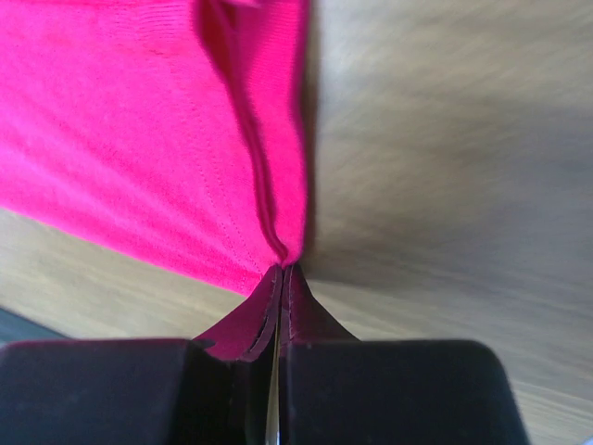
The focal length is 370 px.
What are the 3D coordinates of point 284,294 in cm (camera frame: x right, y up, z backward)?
(-0.4, -2.1, -11.1)

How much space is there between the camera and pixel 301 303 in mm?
100

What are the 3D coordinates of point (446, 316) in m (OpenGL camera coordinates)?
(0.055, -0.034, -0.136)

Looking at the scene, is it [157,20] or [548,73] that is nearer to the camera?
[548,73]

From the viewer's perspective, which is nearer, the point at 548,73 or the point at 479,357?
the point at 479,357

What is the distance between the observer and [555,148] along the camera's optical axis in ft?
0.277

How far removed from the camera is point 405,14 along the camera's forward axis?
0.257 ft

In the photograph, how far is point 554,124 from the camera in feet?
0.267

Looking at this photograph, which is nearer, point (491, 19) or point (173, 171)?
point (491, 19)

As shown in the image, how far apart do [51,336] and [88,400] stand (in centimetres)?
45.2

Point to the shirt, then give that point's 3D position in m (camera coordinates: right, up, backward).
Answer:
(139, 130), at (-0.059, 0.035, -0.134)

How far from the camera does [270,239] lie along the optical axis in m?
0.139

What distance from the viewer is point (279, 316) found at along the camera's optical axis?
0.305 ft

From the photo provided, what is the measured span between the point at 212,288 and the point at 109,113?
3.78 inches

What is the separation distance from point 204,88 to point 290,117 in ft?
0.095

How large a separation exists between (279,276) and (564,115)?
0.300 ft

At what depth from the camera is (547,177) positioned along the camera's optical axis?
8.9cm

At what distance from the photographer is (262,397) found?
6.0 cm
